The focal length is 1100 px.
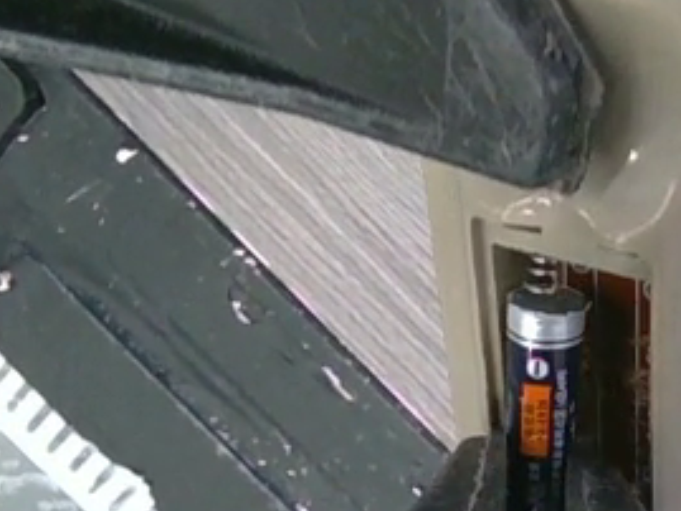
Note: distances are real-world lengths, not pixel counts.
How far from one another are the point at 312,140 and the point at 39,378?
14.5 cm

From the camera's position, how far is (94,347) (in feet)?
1.40

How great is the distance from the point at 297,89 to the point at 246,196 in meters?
0.28

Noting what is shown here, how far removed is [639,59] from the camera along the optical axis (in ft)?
0.35

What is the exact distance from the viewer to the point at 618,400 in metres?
0.14

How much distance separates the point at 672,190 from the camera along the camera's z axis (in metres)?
0.11

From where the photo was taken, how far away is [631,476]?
0.14 meters

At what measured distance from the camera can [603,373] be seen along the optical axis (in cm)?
13.5

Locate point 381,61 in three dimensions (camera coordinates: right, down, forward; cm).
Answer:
(0.5, -2.0, 11.6)

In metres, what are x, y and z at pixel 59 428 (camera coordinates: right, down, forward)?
(-0.104, 0.067, 0.441)

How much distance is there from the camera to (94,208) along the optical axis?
0.42 m

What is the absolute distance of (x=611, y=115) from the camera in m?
0.11

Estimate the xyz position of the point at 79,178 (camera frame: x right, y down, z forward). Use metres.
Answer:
(-0.089, -0.026, 0.416)

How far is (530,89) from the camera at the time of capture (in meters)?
0.11

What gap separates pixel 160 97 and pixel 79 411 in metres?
0.12

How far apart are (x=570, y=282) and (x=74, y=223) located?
313 mm

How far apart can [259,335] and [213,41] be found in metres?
0.28

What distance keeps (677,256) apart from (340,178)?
0.27m
